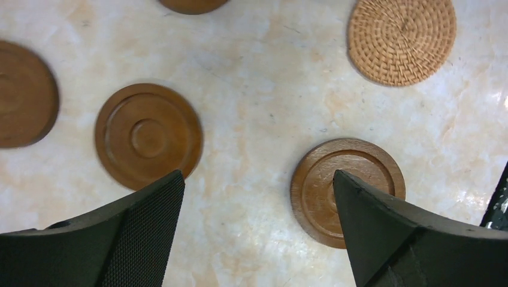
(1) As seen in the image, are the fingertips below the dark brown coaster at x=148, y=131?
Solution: Yes
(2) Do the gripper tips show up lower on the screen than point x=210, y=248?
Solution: No
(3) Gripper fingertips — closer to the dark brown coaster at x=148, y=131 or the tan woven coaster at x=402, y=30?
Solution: The dark brown coaster
